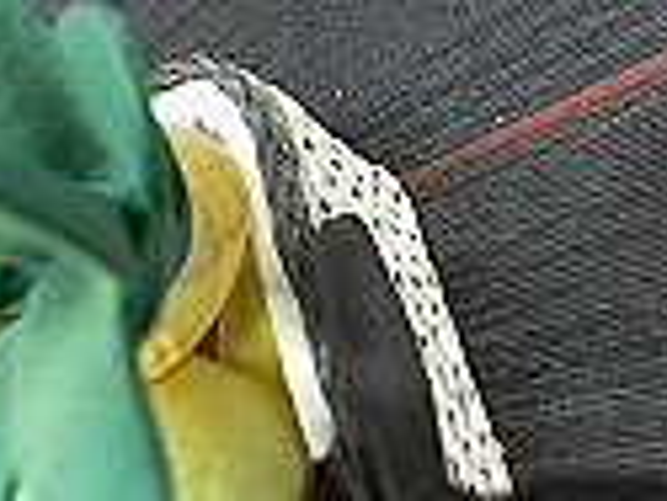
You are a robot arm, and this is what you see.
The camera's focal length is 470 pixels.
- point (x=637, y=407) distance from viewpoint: 9in
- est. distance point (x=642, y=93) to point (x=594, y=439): 7in
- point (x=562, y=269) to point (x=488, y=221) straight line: 2in
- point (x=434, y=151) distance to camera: 12in
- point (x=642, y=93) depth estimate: 10in
